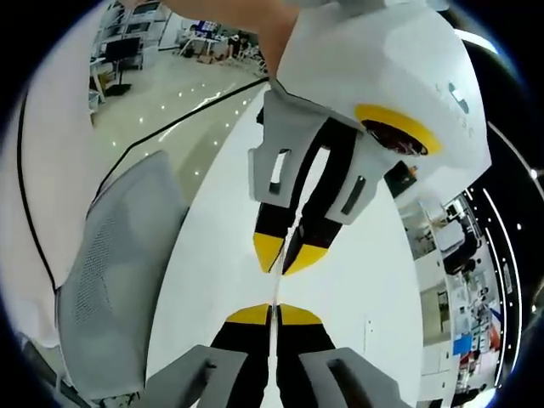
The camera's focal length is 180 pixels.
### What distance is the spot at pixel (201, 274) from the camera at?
13.0 in

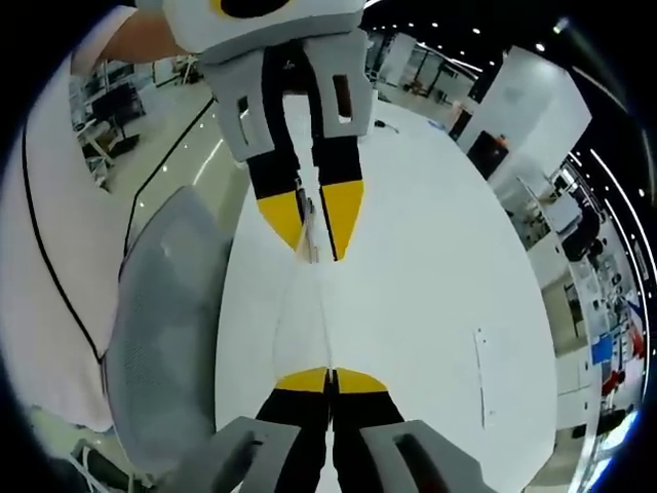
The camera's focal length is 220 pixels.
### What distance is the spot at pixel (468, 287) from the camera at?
20.2 in

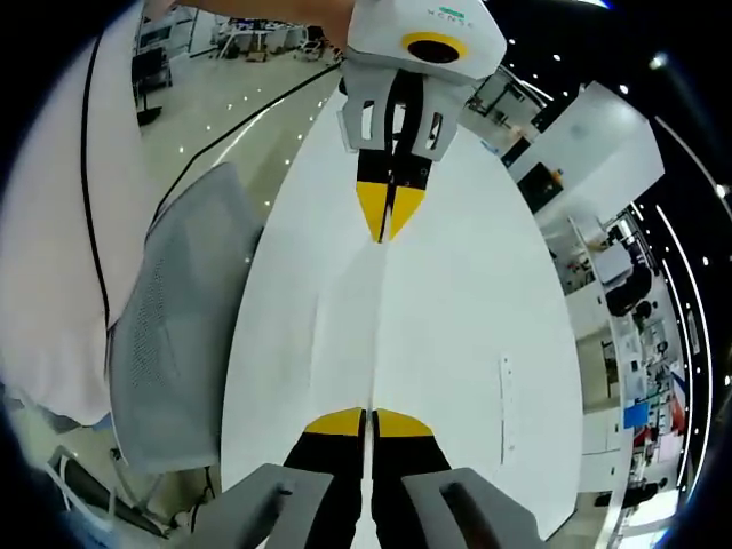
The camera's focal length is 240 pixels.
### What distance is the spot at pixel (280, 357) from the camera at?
13.6 in

